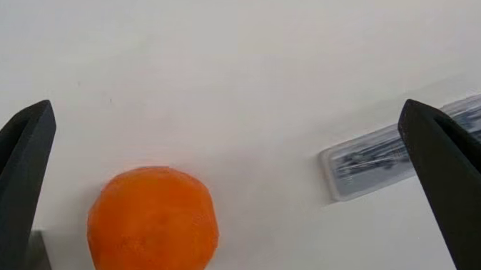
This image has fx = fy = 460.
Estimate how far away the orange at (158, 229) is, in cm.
24.6
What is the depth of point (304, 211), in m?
0.316
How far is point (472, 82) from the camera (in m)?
0.324
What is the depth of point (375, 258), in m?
0.321
